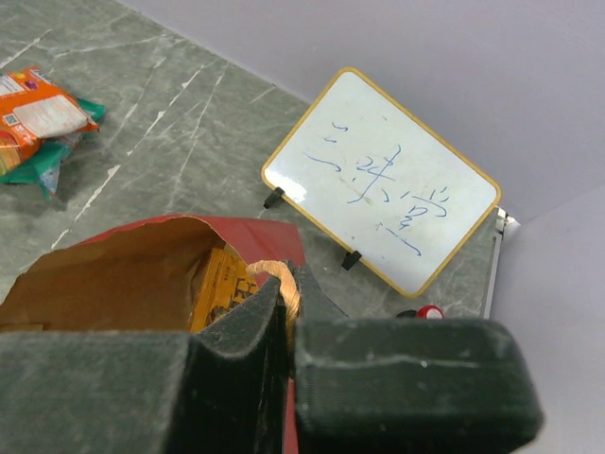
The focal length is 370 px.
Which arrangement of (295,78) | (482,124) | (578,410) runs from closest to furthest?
(578,410) → (482,124) → (295,78)

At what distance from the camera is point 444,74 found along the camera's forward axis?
0.534 metres

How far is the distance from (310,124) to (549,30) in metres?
0.313

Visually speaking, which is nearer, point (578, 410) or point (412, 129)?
point (578, 410)

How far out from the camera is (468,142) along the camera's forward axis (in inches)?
24.28

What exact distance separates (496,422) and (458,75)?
583 mm

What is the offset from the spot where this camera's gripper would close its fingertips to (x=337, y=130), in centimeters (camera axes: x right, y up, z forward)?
(4.3, 15.2, 39.0)

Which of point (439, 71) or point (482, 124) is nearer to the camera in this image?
point (439, 71)

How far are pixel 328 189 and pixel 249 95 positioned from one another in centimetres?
23.7

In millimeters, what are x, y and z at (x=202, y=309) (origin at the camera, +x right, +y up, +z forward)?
(-118, -95, 412)

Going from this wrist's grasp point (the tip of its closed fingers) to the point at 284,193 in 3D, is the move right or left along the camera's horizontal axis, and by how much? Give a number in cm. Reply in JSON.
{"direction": "left", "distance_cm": 3.4}

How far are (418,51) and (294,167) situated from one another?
0.240 meters

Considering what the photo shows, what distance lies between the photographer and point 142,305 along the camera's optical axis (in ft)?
1.357

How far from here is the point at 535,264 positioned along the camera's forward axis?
0.608 metres

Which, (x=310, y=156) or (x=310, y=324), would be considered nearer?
(x=310, y=324)

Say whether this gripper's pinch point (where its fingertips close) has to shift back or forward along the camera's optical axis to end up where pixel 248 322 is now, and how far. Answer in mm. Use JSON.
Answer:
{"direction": "back", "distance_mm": 63}

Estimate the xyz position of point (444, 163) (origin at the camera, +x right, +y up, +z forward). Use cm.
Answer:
(19.6, 8.9, 53.7)

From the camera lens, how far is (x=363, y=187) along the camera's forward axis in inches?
21.37

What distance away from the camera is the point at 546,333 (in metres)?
0.520

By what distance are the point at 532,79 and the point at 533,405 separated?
57.5cm

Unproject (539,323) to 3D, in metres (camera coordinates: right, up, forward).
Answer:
(0.338, -0.145, 0.542)

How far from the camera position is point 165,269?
0.426 meters

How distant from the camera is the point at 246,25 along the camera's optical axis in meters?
0.595

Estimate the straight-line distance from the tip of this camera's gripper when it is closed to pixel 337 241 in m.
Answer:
0.402

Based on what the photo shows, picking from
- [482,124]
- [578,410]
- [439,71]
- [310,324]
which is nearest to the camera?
[310,324]

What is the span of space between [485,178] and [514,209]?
20.0 cm

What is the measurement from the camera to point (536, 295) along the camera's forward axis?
1.884 ft
